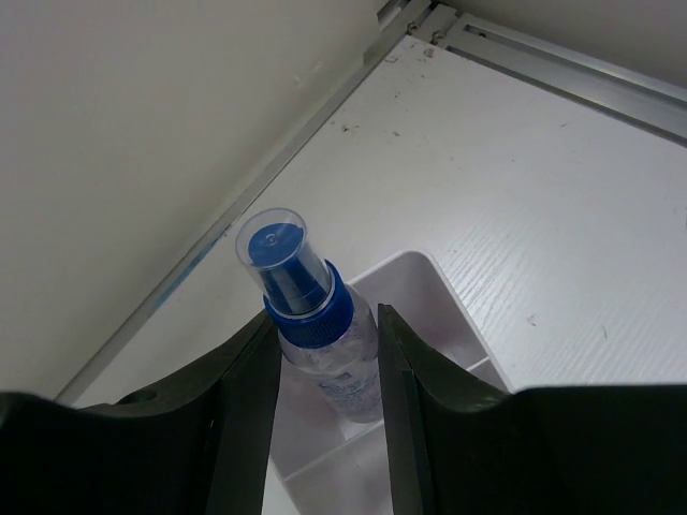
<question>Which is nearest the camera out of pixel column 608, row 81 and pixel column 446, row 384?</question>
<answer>Pixel column 446, row 384.</answer>
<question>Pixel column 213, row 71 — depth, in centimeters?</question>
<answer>Around 29.8 centimeters.</answer>
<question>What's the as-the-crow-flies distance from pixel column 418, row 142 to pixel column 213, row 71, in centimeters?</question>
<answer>Around 16.4 centimeters.</answer>
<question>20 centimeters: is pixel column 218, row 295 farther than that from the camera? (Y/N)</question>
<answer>Y.</answer>
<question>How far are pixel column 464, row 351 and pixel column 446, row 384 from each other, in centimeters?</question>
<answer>Around 10.2 centimeters.</answer>
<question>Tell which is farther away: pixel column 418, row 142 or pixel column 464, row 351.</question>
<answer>Pixel column 418, row 142.</answer>
